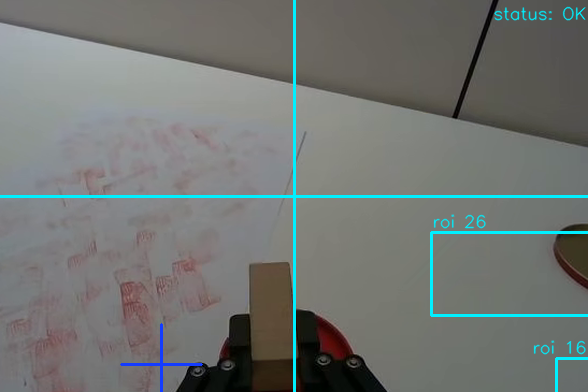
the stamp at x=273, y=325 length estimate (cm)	5.0
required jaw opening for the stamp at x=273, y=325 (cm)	1.7
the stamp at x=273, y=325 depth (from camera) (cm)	16.3
